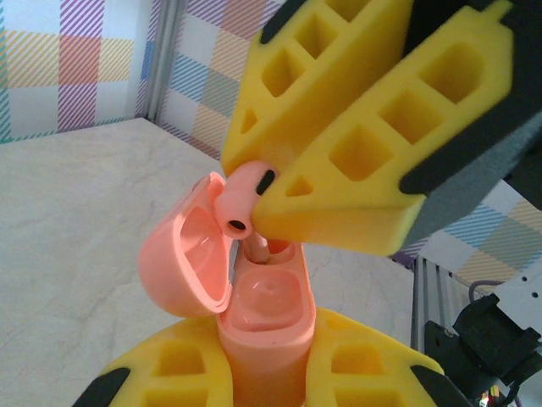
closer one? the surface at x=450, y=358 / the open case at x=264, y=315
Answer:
The open case at x=264, y=315
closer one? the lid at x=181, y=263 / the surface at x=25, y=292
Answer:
The lid at x=181, y=263
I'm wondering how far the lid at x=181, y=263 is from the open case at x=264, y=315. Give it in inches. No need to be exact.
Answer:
1 in
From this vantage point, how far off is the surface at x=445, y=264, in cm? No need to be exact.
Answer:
72 cm
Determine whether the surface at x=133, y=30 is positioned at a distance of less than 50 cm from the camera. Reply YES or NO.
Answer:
NO
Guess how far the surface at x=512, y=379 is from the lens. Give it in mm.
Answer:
367 mm
